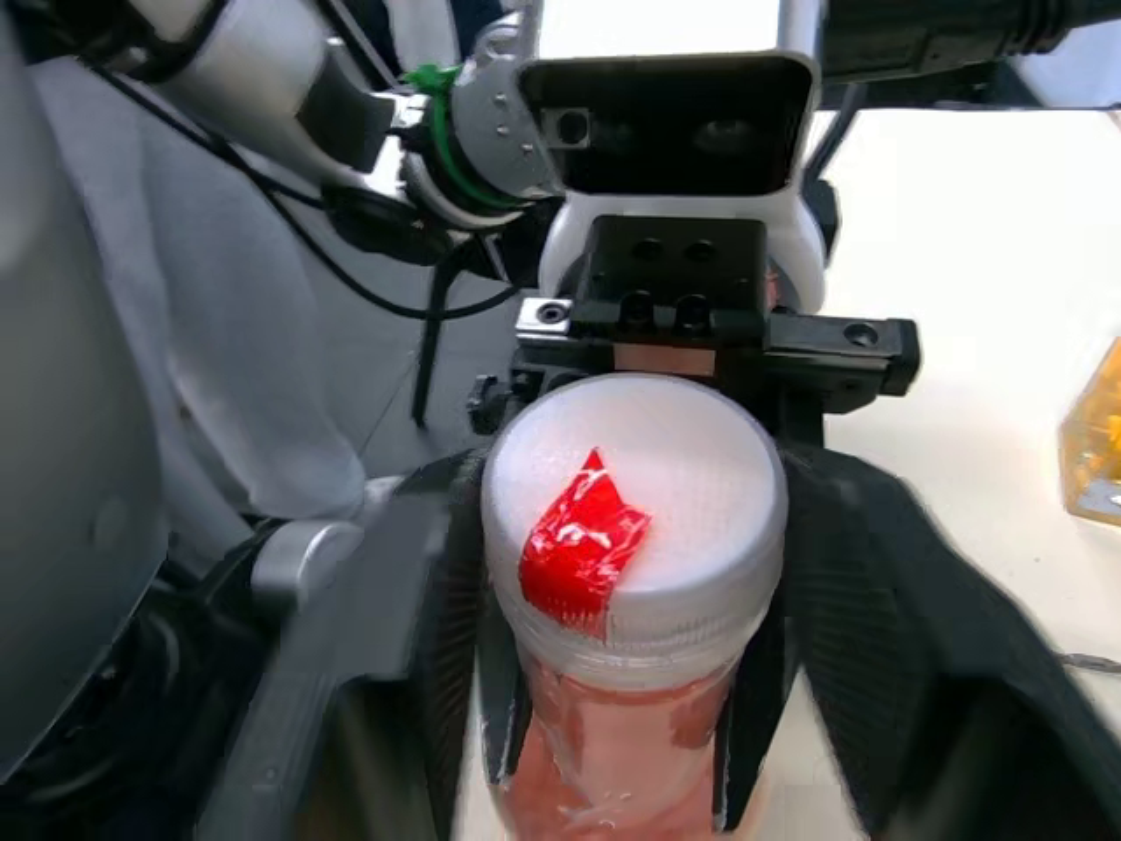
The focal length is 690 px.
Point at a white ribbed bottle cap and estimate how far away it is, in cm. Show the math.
Position in the image: (690, 459)
Edge pixels: (634, 375), (634, 689)
Size in the image = 689 - 375 = 314 px
Physical size ≈ 4.1 cm
Distance = focal length * physical size / size in the image = 690 * 4.1 / 314 = 9.0 cm
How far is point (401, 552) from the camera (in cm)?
6.9
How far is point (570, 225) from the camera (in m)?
0.142
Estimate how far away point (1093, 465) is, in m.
0.285
